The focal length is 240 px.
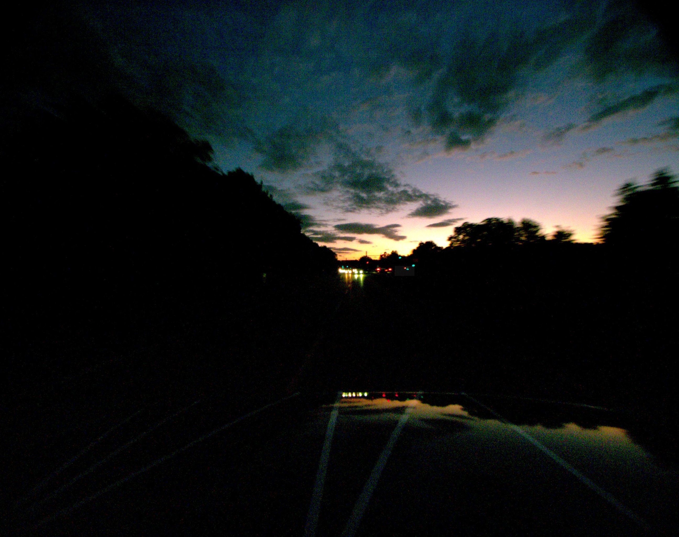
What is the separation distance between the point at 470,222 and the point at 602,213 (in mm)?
28542

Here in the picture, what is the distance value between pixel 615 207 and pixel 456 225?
113ft

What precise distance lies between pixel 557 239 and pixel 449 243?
68.2 feet

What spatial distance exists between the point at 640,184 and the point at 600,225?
30.8 feet

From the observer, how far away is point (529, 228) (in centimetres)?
4714

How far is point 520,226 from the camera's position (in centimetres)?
4972

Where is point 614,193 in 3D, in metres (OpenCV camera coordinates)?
(29.87, -8.49, 25.98)

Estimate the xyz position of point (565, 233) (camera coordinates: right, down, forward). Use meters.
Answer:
(39.90, -6.70, 42.33)

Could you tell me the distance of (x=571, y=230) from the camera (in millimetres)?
41468

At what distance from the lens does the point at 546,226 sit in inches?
1765

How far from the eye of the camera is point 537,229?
46.3 m

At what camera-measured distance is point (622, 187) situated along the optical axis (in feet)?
83.8

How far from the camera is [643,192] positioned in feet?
78.0

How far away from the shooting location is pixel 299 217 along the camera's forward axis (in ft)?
207

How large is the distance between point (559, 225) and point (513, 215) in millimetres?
11323

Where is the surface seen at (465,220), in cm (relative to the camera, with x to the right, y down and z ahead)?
(3130, -1272, 6004)

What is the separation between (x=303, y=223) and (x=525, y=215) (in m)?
49.8

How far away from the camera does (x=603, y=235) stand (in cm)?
3158
